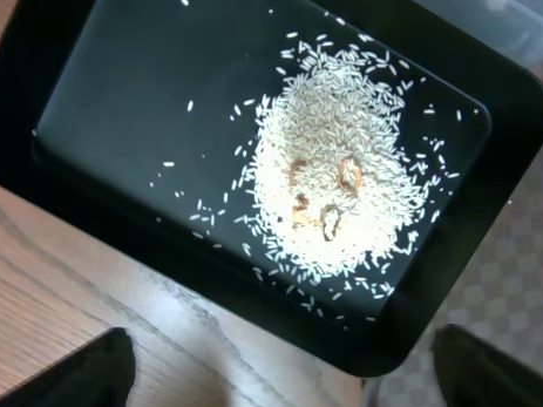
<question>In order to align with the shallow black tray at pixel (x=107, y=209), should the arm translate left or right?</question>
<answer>left</answer>
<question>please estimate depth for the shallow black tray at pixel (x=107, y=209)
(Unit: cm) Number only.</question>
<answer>23.9</answer>
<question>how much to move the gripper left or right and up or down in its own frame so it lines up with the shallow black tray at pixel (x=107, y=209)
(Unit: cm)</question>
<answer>10.9 to the left and 3.2 down</answer>
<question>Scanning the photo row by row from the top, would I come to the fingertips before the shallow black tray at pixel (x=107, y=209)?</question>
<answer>no</answer>
